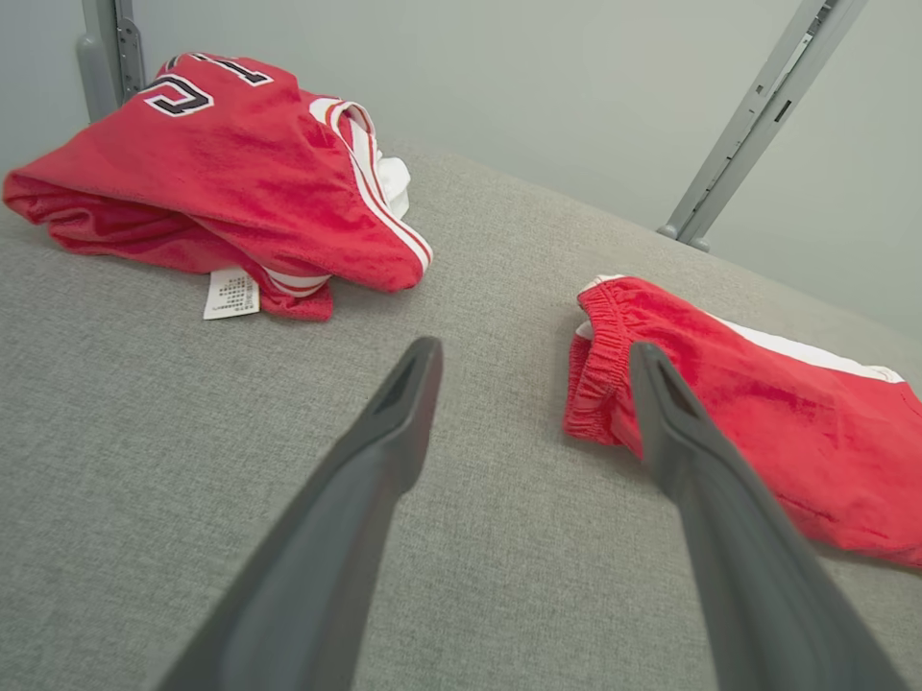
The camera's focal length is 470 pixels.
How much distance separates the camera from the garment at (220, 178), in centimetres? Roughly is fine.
~21 cm

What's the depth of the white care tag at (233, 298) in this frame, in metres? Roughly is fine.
~0.23 m

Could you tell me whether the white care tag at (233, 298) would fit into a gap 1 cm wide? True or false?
false

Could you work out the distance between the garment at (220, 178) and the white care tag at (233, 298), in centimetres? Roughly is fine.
~6 cm

